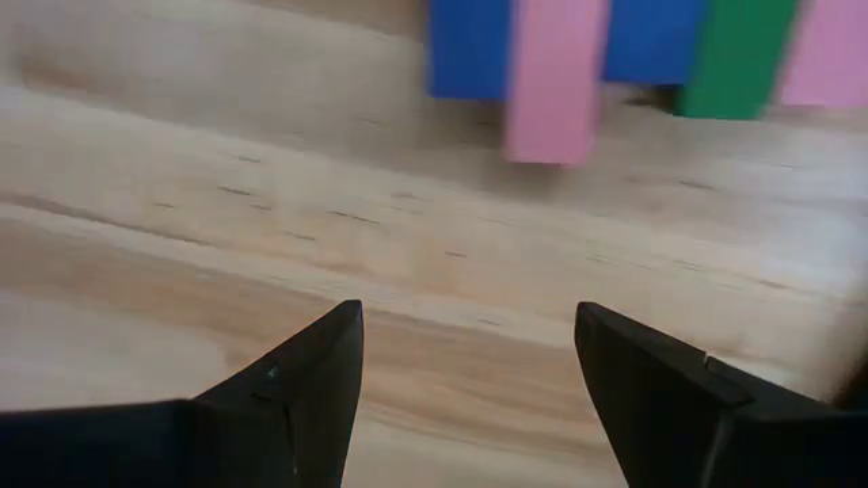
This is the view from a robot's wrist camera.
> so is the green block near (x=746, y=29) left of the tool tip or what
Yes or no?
no
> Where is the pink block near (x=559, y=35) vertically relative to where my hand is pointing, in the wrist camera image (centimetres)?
up by 6.7 cm
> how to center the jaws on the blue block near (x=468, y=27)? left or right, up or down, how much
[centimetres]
left by 0.3 cm; up by 7.0 cm
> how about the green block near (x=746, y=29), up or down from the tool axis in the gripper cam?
up
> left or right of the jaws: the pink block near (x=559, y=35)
right
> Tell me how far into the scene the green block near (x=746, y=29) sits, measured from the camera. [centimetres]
12.1 cm
